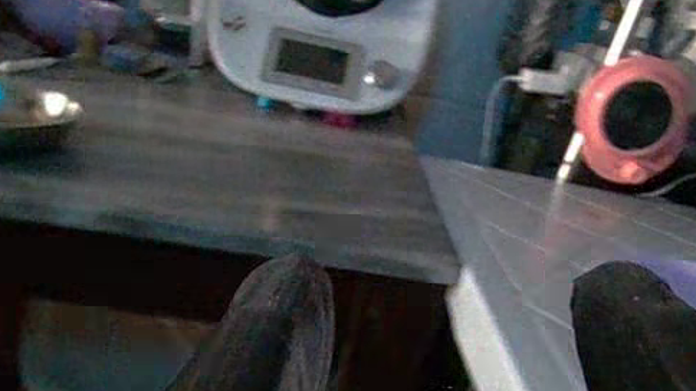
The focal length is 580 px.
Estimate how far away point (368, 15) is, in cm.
73.3
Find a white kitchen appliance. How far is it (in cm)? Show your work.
Position in the image: (325, 16)
Edge pixels: (207, 15), (435, 15)
Size in pixels = 435 - 207 = 228 px
Actual size ~ 28.0 cm
Distance = focal length * actual size / size in pixels = 580 * 28.0 / 228 = 71.2 cm
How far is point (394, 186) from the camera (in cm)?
53.7
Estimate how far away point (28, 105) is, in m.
0.451
